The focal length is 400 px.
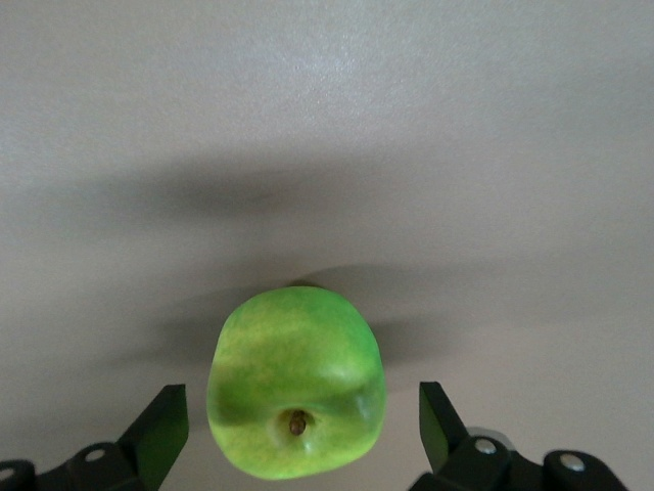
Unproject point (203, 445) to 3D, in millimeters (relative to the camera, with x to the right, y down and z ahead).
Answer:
(-75, 118, 234)

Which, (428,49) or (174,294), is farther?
(174,294)

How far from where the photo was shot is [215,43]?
169 millimetres

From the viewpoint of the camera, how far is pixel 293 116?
18.0cm

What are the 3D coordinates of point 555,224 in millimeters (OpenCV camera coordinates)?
(116, -12, 202)

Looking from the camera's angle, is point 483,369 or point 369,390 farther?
point 483,369

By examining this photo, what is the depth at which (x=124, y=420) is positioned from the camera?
0.741ft

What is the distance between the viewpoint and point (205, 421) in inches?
9.04

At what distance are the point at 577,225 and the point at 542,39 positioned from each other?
92mm

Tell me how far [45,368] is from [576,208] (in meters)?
0.29

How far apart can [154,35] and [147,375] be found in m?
0.17

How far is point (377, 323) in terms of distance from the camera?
21.5 cm

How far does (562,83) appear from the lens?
0.594 feet

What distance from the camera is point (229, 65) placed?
17.2cm

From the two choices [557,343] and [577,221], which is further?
[557,343]

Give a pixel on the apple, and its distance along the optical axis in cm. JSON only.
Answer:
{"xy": [296, 394], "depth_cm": 15.5}

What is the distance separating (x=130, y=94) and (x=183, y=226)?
6.3 cm

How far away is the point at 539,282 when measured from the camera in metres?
0.21
